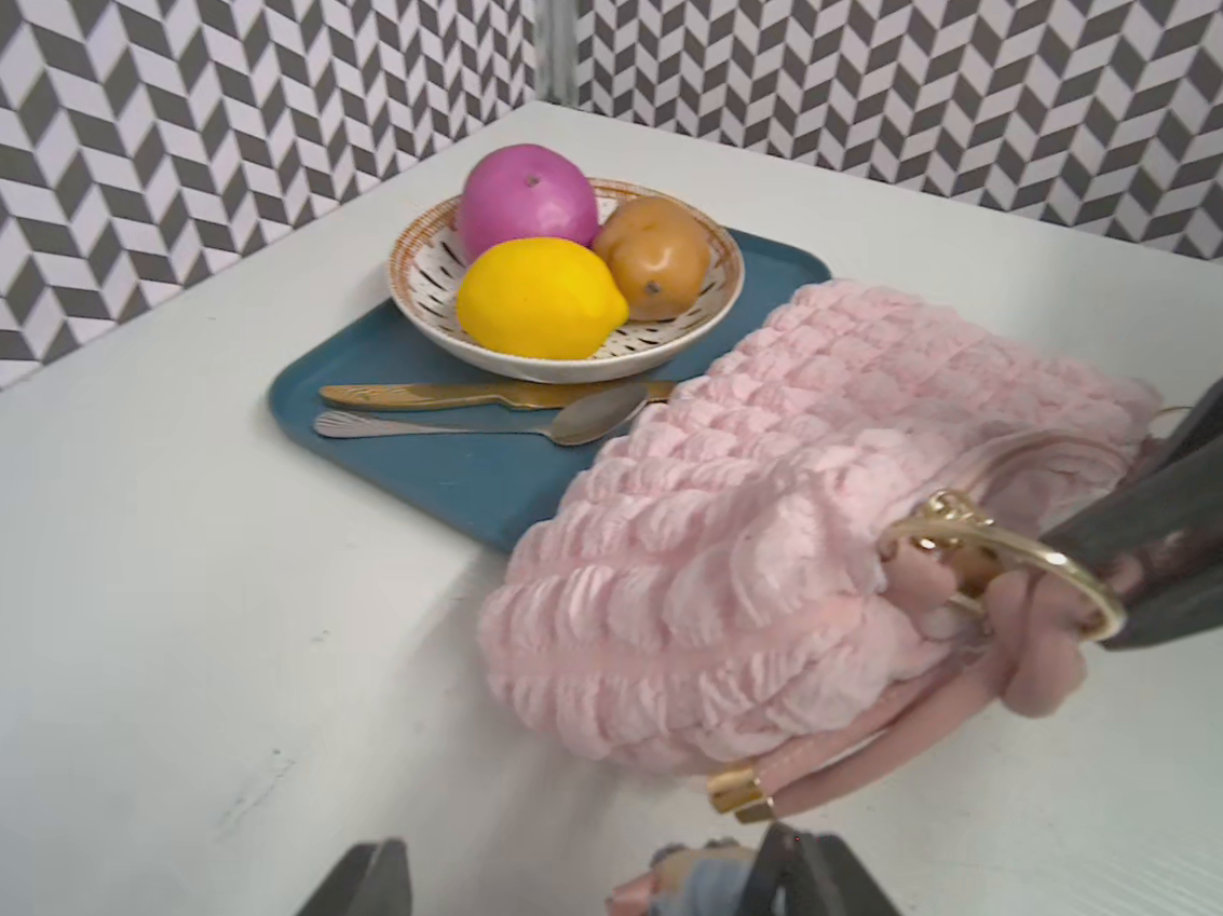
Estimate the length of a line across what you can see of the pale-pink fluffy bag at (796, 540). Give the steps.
True size ~ 12.3 cm
Opposite edges: (581, 474), (1068, 623)
Size in pixels = sqrt((1068 - 581)**2 + (623 - 474)**2) = 509 px
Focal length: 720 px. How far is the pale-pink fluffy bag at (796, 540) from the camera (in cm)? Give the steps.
Distance = focal length * true size / size in pixels = 720 * 12.3 / 509 = 17.4 cm
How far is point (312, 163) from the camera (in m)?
0.516
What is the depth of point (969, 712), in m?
0.147
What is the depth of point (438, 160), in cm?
59.6
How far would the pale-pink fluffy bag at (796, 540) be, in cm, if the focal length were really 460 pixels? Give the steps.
Distance = focal length * true size / size in pixels = 460 * 12.3 / 509 = 11.1 cm
